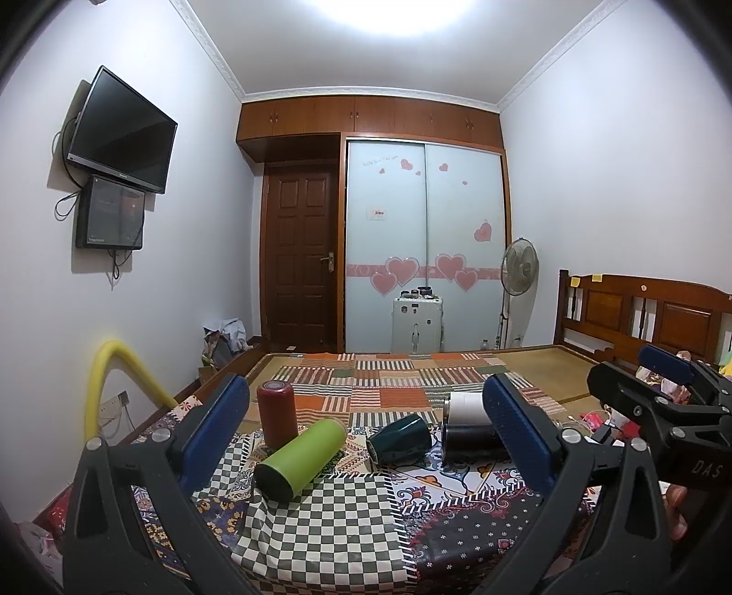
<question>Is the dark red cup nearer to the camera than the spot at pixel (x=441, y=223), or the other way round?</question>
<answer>the dark red cup</answer>
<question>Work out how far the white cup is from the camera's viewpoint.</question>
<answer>approximately 432 mm</answer>
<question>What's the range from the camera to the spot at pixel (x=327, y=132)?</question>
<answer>approximately 2183 mm</answer>
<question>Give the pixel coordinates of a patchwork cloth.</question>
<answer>(x=320, y=516)</answer>
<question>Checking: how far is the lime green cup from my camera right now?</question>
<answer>approximately 328 mm</answer>
